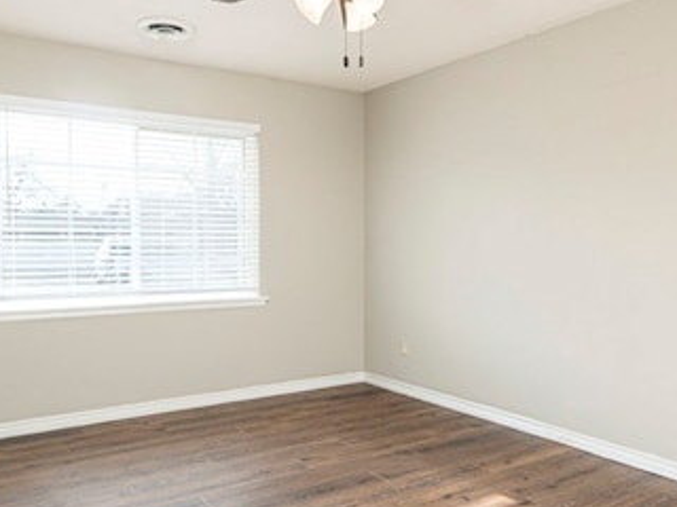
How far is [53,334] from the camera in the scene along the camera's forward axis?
3.82 metres

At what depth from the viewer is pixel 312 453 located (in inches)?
137

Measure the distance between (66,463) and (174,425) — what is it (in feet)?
2.59

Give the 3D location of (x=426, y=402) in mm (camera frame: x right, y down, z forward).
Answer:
(655, 1124, 4554)

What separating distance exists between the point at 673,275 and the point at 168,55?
3.41 m

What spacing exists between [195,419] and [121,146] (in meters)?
1.96

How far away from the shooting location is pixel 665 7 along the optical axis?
3133 millimetres

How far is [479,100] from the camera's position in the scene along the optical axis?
418 cm

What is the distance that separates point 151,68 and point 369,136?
1.89 m

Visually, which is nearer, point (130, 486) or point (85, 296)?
point (130, 486)

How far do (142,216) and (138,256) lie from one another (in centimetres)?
29

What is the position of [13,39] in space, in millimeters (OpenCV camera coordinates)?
(-2041, -1347, 3663)

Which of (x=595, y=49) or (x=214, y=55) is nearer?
(x=595, y=49)

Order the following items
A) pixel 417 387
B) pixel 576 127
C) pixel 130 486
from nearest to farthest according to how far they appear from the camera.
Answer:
pixel 130 486 < pixel 576 127 < pixel 417 387

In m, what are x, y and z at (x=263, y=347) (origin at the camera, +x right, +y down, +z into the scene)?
(-0.60, 0.74, 4.69)

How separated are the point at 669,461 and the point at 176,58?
389 cm

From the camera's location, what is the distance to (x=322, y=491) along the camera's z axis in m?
2.95

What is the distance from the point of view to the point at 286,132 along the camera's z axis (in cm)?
477

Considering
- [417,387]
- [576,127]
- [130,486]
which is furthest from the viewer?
[417,387]

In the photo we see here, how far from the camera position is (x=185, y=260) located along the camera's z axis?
4.44 metres

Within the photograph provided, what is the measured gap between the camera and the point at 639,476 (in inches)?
125

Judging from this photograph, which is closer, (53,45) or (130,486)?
(130,486)

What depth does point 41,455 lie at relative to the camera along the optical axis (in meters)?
3.38
